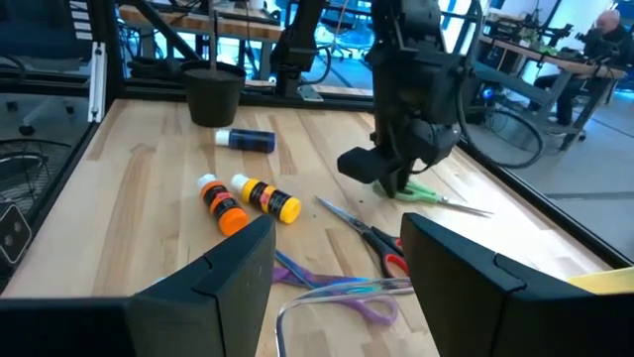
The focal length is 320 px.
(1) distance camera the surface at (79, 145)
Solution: About 483 mm.
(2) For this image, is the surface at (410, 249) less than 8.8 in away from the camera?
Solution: Yes.
